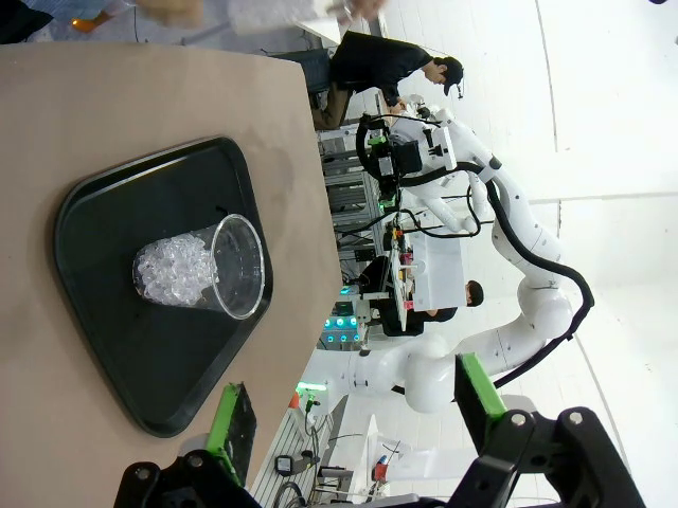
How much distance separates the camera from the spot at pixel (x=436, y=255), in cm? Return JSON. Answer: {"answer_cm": 274.8}
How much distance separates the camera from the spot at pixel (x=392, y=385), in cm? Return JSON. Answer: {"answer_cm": 94.0}
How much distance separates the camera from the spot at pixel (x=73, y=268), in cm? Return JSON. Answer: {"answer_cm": 25.7}
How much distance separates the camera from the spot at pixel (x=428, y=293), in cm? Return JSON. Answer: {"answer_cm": 270.1}
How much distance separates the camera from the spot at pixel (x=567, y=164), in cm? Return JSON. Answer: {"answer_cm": 341.0}
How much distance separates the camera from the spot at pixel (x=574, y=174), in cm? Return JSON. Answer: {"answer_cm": 343.0}
